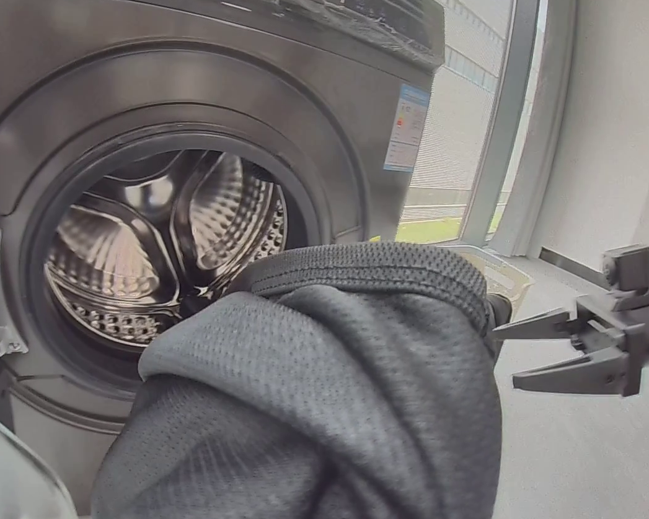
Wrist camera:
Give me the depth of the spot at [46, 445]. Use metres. Around 0.282m.
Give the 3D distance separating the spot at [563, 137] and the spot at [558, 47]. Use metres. Roughly 0.579m in a straight line.
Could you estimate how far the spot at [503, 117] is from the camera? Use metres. Maybe 1.668m.
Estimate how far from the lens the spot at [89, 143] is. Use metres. Approximately 0.199m.
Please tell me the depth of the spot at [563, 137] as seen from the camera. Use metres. It's about 1.755m away.
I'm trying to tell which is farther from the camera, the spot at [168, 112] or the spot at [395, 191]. I think the spot at [395, 191].
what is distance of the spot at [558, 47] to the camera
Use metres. I'd estimate 1.482m.
